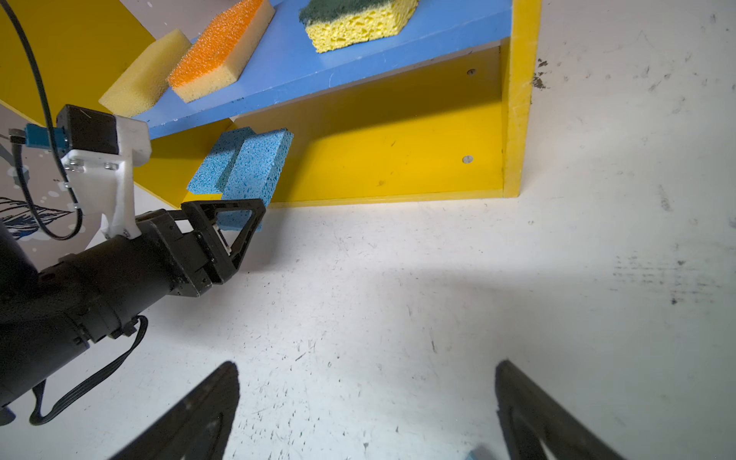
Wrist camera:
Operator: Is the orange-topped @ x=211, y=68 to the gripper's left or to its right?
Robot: left
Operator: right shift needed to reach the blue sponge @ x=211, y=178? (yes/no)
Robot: no
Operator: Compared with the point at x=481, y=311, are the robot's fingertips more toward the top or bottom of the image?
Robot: bottom
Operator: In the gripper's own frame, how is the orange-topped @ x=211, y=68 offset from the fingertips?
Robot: left by 13.1 cm, up by 10.2 cm and forward by 18.4 cm
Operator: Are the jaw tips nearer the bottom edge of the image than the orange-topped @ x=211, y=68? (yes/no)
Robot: yes
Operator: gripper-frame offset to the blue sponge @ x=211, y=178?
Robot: left by 24.9 cm, down by 2.9 cm and forward by 33.3 cm
